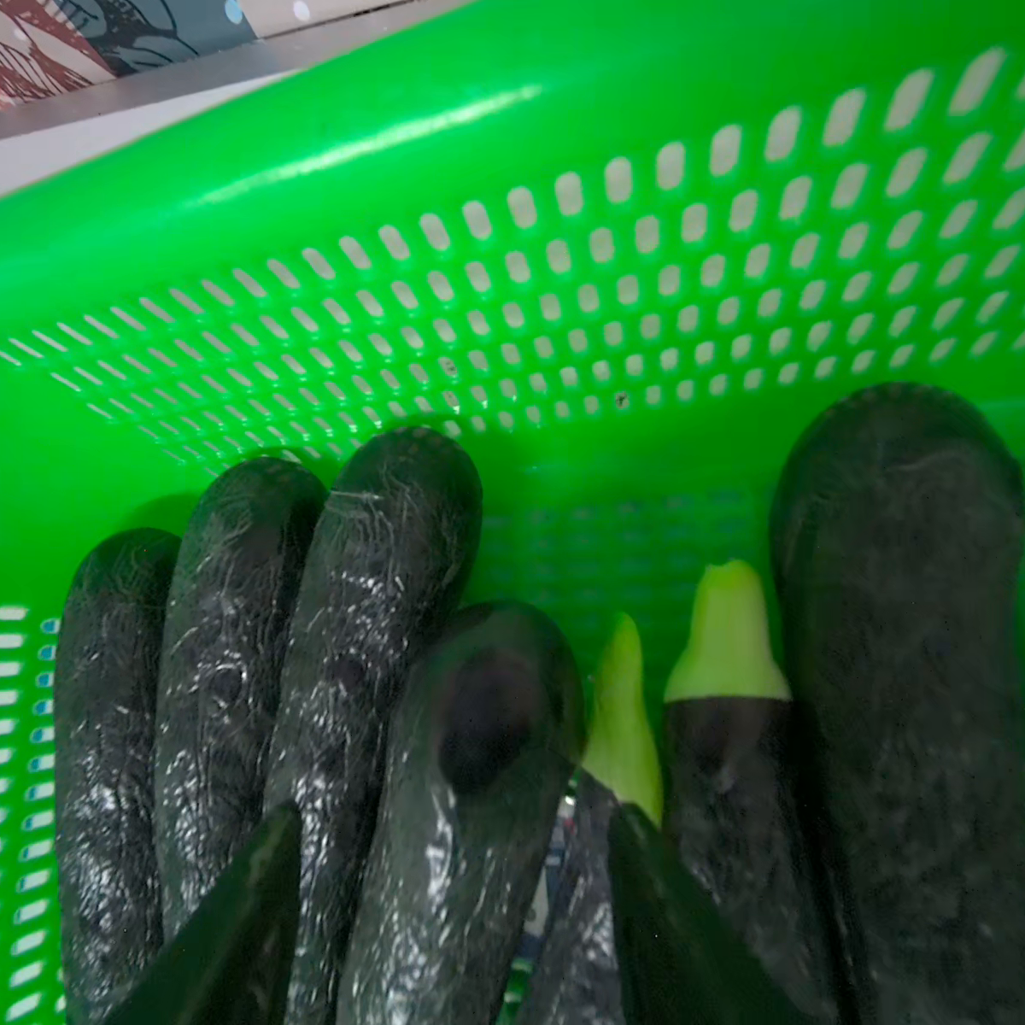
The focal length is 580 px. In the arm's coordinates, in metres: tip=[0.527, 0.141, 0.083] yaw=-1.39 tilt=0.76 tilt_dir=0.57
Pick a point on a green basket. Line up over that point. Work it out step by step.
Green basket: pixel (587, 232)
Spot straight below the gripper: (481, 814)
Gap right in the picture ≈ 0.026 m
Gap up in the picture ≈ 0.091 m
Picture right, in the arm's axes = (cos(yaw), sin(yaw)) = (cos(-1.39), sin(-1.39)) = (0.180, -0.984)
Picture up, in the arm's axes = (-sin(yaw), cos(yaw)) = (0.984, 0.180)
Move = gap right * picture right + gap up * picture up = 0.026 * (0.180, -0.984) + 0.091 * (0.984, 0.180) = (0.094, -0.009) m
Goal = tip + move = (0.527, 0.141) + (0.094, -0.009) = (0.621, 0.132) m
Length of the move = sqrt(0.094^2 + (-0.009)^2) = 0.094 m
Lined up before moving (within 0.02 m)? 0.094 >= 0.02, so no
